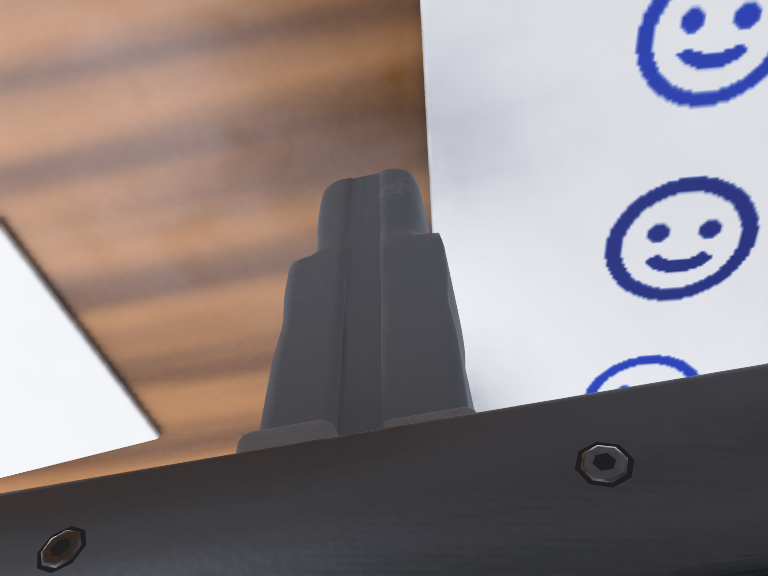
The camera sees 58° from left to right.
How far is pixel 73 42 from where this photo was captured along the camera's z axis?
0.157 metres

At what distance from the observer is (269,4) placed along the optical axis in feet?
0.501

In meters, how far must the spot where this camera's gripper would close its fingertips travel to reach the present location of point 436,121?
0.031

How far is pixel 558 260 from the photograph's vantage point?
0.622 feet

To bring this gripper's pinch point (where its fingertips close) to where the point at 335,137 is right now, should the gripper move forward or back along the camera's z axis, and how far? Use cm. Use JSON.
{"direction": "forward", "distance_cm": 1.9}

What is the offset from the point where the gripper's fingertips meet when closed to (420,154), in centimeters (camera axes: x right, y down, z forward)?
(1.1, -1.7, 2.2)

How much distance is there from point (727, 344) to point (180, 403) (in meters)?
0.172

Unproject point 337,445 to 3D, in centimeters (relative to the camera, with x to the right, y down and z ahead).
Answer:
(-0.5, 1.5, 6.7)

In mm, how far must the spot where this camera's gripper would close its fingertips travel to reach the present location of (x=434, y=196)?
31

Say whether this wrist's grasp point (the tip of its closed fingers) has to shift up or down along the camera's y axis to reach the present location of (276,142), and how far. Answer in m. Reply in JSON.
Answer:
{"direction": "up", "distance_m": 0.020}

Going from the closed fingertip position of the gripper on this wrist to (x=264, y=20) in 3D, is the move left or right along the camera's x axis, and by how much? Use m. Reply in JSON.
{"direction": "left", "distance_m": 0.025}

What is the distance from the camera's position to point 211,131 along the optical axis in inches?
6.69

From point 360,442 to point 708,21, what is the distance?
136 millimetres

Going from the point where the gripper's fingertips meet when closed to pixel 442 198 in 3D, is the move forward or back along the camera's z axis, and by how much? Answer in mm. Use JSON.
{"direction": "forward", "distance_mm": 26}

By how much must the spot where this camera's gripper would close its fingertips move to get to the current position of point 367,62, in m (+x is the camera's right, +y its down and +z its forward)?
(-0.002, -0.036, 0.009)

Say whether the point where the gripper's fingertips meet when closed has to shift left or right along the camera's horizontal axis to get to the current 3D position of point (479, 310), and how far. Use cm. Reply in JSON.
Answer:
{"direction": "right", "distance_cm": 2.9}

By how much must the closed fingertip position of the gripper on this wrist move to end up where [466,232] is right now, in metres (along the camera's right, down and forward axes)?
(0.024, 0.002, 0.032)

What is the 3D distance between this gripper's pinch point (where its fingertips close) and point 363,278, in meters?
0.041

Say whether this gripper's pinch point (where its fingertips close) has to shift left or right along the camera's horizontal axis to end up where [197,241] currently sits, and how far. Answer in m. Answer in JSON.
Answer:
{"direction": "left", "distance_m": 0.050}
